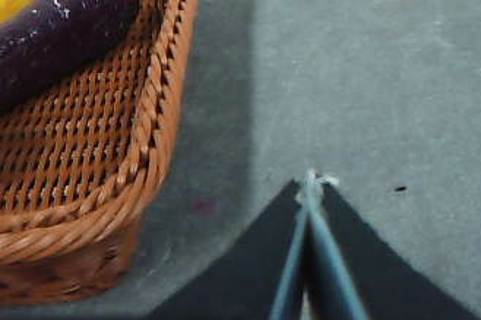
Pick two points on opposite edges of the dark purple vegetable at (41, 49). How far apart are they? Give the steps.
True span ≈ 3.9 cm
Edges: (19, 11), (58, 78)
Span in the image = sqrt((58 - 19)^2 + (78 - 11)^2) = 78 px
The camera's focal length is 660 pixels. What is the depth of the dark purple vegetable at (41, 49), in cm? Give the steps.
Depth = focal length * true span / span in the image = 660 * 3.9 / 78 = 33.0 cm
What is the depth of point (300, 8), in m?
0.43
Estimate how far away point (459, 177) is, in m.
0.29
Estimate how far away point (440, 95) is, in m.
0.34
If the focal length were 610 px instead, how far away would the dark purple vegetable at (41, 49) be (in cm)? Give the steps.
Depth = focal length * true span / span in the image = 610 * 3.9 / 78 = 30.5 cm
